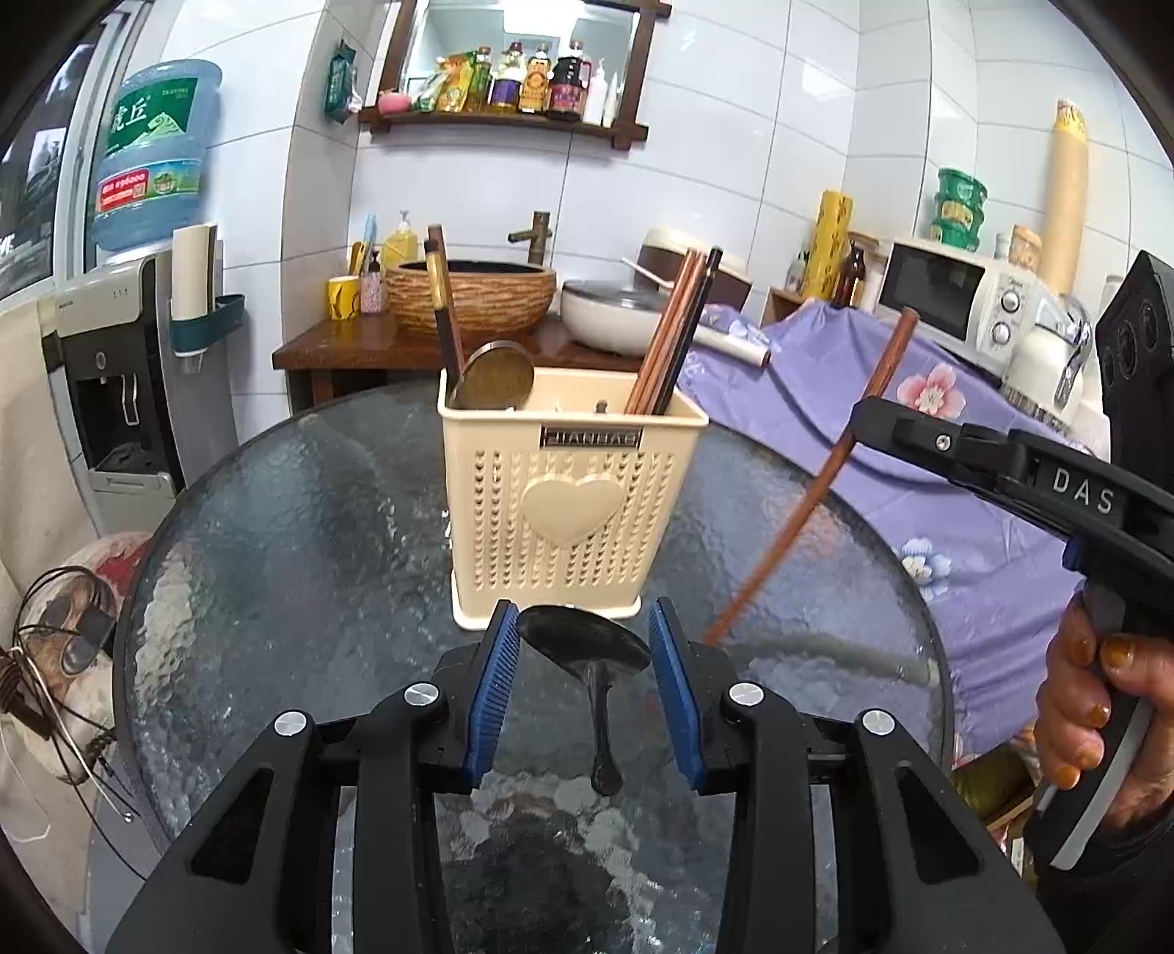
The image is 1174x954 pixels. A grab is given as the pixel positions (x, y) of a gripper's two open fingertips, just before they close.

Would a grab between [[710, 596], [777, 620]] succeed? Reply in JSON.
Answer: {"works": true}

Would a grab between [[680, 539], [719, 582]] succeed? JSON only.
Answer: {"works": false, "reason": "misses"}

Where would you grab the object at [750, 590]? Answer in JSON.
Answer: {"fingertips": [[703, 575], [792, 619]]}

